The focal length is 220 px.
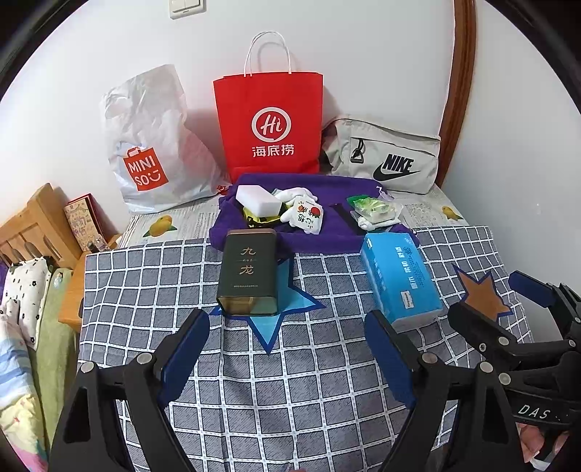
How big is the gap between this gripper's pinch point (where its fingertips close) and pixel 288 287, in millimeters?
221

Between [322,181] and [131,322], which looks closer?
[131,322]

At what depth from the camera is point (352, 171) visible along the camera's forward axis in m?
0.507

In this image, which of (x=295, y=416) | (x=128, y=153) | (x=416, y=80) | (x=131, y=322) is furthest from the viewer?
(x=416, y=80)

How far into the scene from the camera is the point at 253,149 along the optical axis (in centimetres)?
47.0

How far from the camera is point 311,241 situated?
37.5 centimetres

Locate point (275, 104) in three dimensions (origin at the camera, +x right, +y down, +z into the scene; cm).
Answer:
(-2.5, -30.9, 39.3)

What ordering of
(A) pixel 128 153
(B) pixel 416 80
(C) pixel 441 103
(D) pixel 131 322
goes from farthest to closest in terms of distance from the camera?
1. (C) pixel 441 103
2. (B) pixel 416 80
3. (A) pixel 128 153
4. (D) pixel 131 322

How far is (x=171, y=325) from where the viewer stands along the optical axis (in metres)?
0.300

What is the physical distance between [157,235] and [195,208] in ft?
0.361

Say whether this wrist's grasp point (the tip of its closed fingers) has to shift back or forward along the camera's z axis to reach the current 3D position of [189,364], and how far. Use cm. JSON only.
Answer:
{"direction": "back", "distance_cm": 4.8}

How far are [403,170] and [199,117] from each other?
0.552 m

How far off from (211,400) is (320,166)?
59.4 cm

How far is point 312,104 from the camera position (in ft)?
1.308

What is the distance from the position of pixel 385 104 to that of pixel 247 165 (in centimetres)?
45.2

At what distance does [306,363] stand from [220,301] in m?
0.141

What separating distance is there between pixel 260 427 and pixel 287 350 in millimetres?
112

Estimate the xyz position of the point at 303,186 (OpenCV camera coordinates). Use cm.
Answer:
(3.8, -15.6, 51.4)

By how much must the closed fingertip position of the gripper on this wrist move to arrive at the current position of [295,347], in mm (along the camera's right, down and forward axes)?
(12, 95, 154)

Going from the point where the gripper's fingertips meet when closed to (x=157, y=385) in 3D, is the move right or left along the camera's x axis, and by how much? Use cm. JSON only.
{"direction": "left", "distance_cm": 4.6}

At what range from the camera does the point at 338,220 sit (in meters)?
0.446

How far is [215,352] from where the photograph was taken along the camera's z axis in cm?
27.0

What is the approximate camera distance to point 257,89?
364mm

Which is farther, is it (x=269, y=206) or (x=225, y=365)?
(x=269, y=206)

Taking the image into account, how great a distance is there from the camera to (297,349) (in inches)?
11.11

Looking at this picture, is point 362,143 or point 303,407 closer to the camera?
point 303,407

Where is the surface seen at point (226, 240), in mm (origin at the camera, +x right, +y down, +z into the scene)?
(-93, -18, 335)
